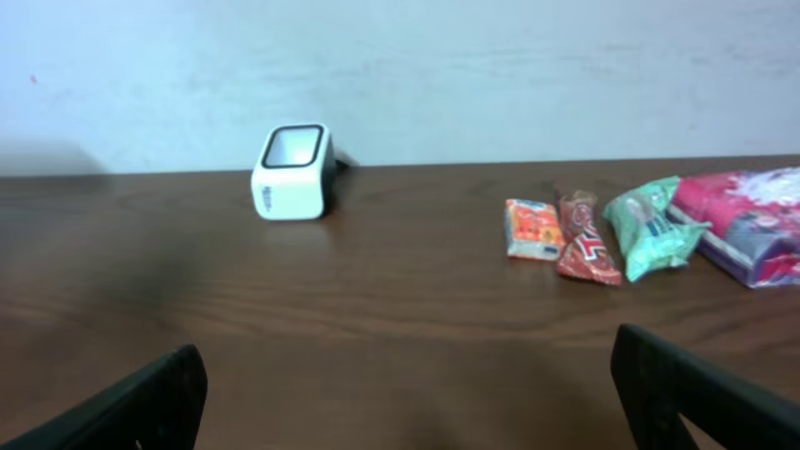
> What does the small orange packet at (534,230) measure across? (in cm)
5.2 cm
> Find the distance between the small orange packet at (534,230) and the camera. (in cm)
39.4 cm
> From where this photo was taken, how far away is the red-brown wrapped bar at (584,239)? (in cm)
37.2 cm
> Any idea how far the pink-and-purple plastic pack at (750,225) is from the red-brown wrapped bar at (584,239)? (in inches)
4.9 in
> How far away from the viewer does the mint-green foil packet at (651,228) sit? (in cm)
36.3 cm
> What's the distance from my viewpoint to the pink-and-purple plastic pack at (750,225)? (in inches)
12.9 in
